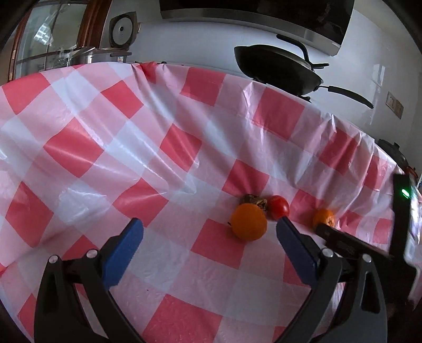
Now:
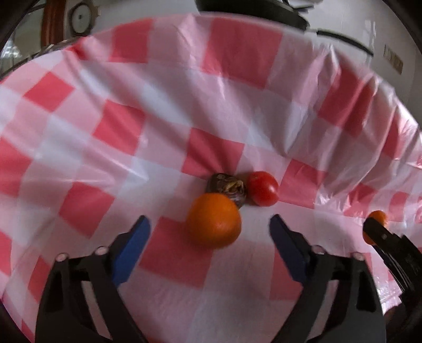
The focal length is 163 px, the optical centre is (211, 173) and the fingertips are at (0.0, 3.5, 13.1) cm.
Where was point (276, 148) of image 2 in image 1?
[289, 180]
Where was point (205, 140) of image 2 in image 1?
[244, 170]
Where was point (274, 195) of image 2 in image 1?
[286, 213]
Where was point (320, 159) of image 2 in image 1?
[318, 190]
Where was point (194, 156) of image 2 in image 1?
[233, 179]
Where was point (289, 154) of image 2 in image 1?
[298, 185]
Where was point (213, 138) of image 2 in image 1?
[249, 169]
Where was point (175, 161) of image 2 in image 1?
[218, 182]
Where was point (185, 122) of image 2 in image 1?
[232, 155]
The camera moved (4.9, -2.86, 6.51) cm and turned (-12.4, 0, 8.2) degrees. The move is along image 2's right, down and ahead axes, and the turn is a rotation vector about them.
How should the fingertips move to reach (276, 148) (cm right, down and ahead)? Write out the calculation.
Match in image 1: (289, 180)
Lens distortion: too large to triangulate
Estimated depth ≈ 15.7 cm
Right of the camera ≈ 6.7 cm
Down from the camera ≈ -2.6 cm
From the fingertips = (right, down, depth) - fingertips = (6.7, -2.6, 15.7) - (0.0, 3.5, 13.1) = (6.7, -6.1, 2.6) cm
Is that point where the fingertips would close? no
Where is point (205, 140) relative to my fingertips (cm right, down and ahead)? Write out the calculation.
Match in image 1: (244, 170)
Lens distortion: small
Without the rotation = (244, 170) rotated by (12.4, 0, -8.2) degrees = (242, 129)
Parallax in x = 242 - 205 = 37 px
Pixels from centre = 242 - 211 = 31 px
Depth = (focal length × move right - pixels from centre × move ahead) / parallax = (163 × 4.9 - 31 × 6.51) / 37 = (798.7 - 201.81) / 37 = 596.89 / 37 = 16.1 cm
Right of the camera = (x - centre x) × depth / focal length = (205 - 211) × 16.1 / 163 = -0.6 cm
Down from the camera = (y - centre y) × depth / focal length = (140 - 173) × 16.1 / 163 = -3.3 cm
From the fingertips = (right, down, depth) - fingertips = (-0.6, -3.3, 16.1) - (0.0, 3.5, 13.1) = (-0.6, -6.8, 3.0) cm
Is that point where the fingertips would close? no
